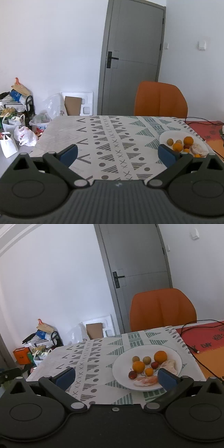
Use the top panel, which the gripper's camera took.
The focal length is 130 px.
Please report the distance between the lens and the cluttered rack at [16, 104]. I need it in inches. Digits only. 57.1
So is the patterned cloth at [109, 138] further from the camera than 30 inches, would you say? nope
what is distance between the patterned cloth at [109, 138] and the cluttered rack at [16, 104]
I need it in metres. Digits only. 1.687
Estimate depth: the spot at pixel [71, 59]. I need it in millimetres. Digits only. 1562
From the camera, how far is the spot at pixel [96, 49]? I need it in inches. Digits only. 61.6
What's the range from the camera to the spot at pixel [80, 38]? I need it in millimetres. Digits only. 1468
